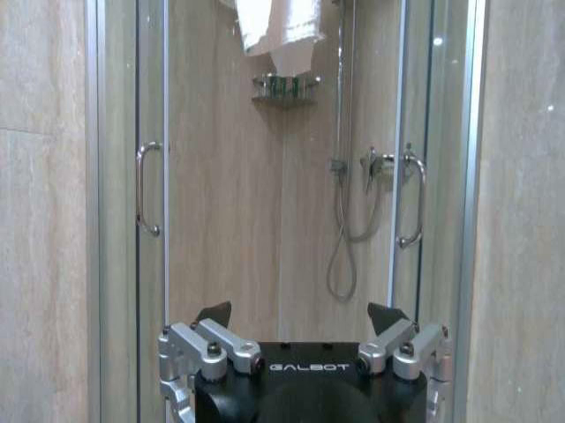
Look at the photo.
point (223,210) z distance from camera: 123.5 cm
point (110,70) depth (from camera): 87.9 cm
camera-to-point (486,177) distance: 82.4 cm
